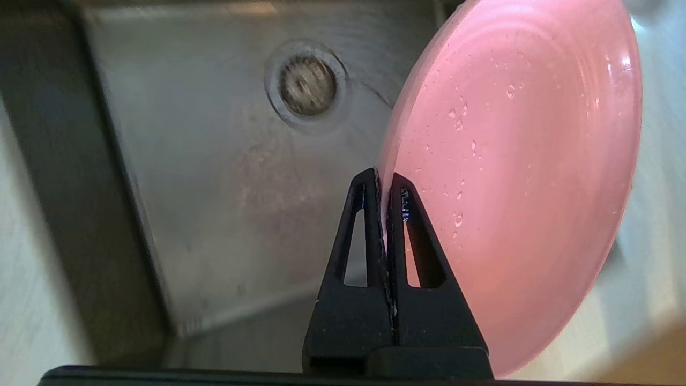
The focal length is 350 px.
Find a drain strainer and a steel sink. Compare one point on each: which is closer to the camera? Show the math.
Drain strainer: at (308, 85), depth: about 48.6 cm
Steel sink: at (225, 177), depth: about 44.1 cm
Depths: 44.1 < 48.6
Closer to the camera: steel sink
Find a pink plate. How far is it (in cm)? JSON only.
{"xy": [514, 177], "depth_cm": 19.3}
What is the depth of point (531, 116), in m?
0.186
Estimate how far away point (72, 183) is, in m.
0.252
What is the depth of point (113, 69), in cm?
39.1
